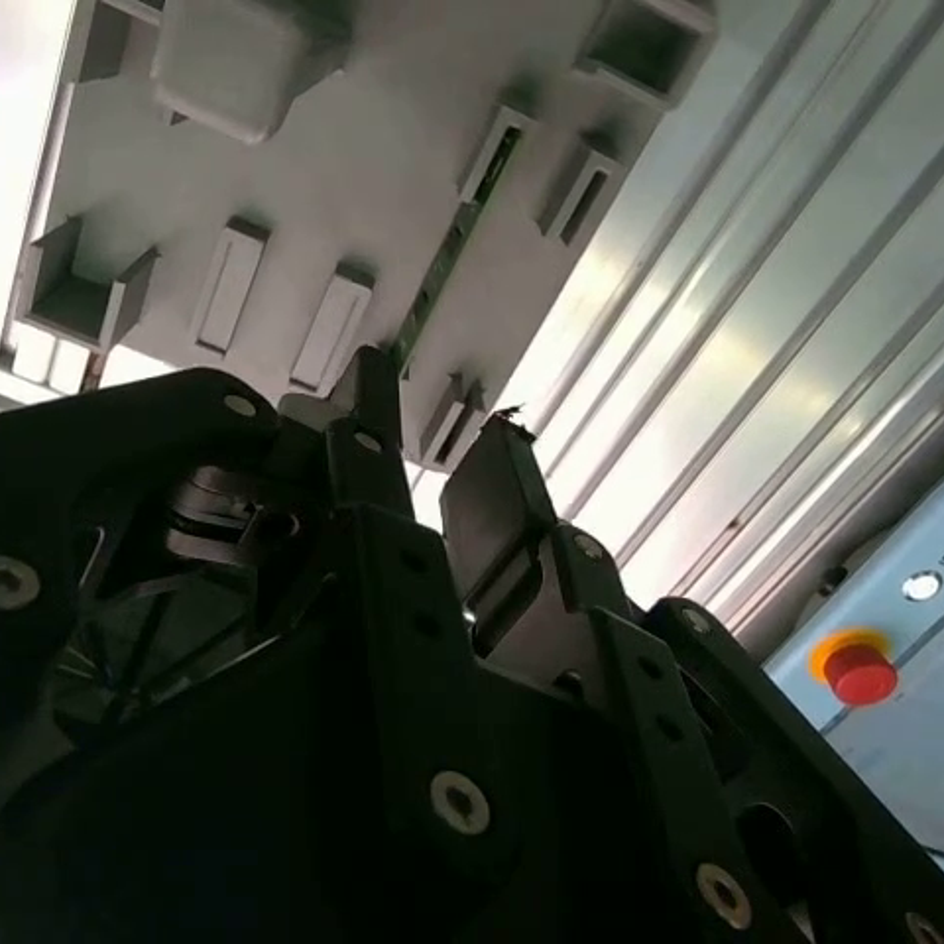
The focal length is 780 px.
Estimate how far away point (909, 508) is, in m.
0.38
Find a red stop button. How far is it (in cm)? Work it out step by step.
Pixel: (862, 677)
Edges: (847, 646), (875, 703)
Apparent size = √((875 − 847)² + (703 − 646)²) = 64 px
Actual size ≈ 3.0 cm
Distance from the camera = focal length × actual size ÷ apparent size = 780 × 3.0 ÷ 64 = 36.6 cm
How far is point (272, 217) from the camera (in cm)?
31.5
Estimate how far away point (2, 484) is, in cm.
7.7
